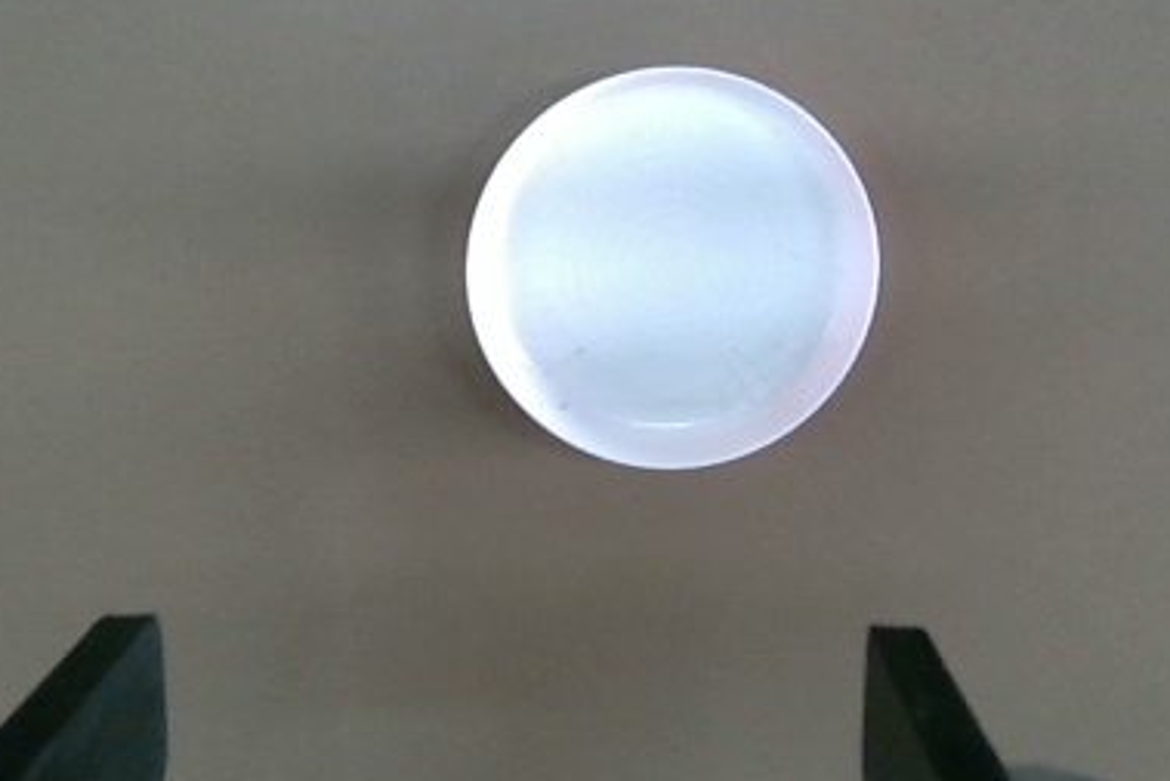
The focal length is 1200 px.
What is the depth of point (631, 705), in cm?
59.3
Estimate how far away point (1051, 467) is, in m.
0.58
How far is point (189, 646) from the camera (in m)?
0.58
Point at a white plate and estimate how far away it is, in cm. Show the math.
Location: (674, 229)
Opposite edges: (467, 268), (878, 268)
Span in pixels = 878 - 467 = 411 px
Actual span ≈ 18.4 cm
Distance from the camera = focal length × actual span / span in pixels = 1200 × 18.4 / 411 = 53.7 cm
